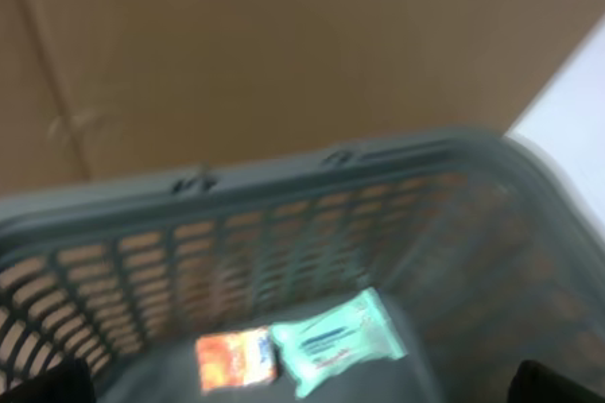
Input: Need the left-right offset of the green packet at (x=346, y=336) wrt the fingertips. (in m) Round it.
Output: Right: 0.05 meters.
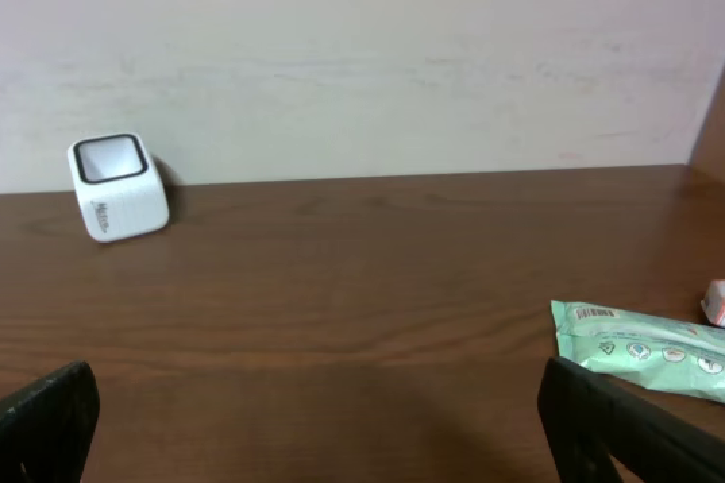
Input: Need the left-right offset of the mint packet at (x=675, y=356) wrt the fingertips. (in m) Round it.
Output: Right: 0.24 meters.
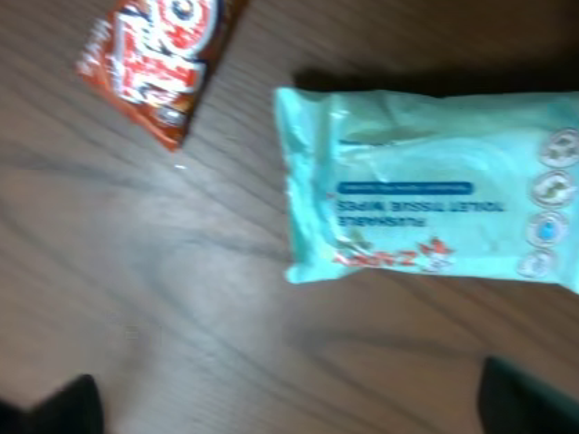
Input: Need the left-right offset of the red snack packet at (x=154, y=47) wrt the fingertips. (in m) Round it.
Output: Left: 0.05 meters.
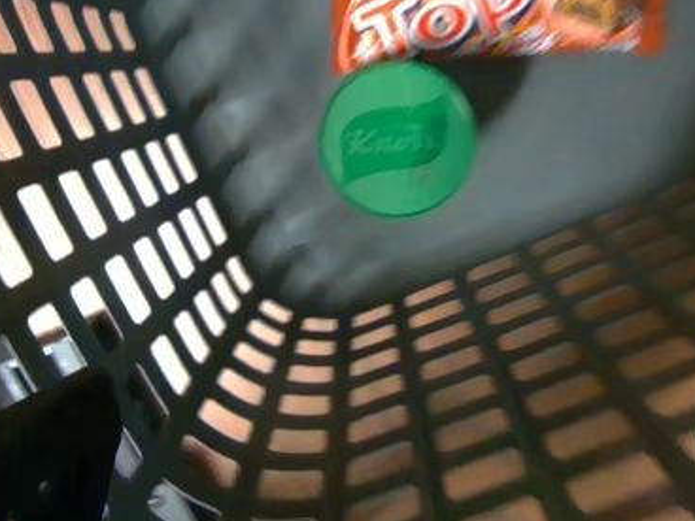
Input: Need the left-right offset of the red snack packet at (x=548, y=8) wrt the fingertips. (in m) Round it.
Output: Right: 0.07 meters.
